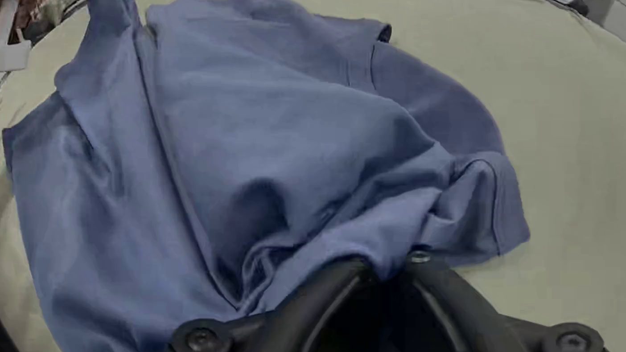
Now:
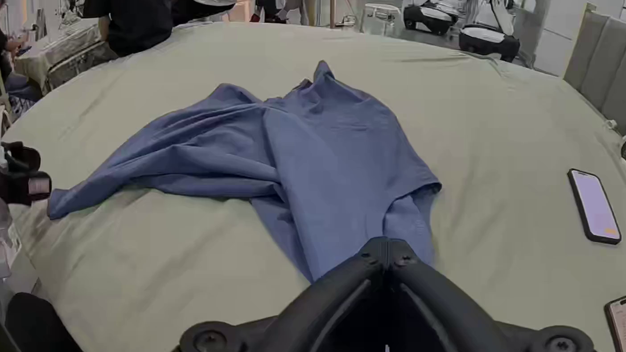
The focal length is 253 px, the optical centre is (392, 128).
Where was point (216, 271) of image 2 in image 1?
out of view
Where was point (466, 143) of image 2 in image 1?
[568, 132]
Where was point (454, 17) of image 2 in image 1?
out of view
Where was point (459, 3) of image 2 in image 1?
out of view
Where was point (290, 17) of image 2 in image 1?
out of view
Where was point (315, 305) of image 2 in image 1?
on the gripper
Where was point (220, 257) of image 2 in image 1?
out of view
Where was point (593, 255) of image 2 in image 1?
out of view
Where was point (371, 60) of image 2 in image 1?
out of view
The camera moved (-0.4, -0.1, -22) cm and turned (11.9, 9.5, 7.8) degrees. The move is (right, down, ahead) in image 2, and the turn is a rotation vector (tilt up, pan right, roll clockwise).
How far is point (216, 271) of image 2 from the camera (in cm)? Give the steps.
In image 1: out of view, so can't triangulate
Depth: about 18.2 cm
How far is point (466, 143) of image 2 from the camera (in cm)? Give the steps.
In image 1: (568, 132)
Lens distortion: too large to triangulate
Depth: about 43.3 cm
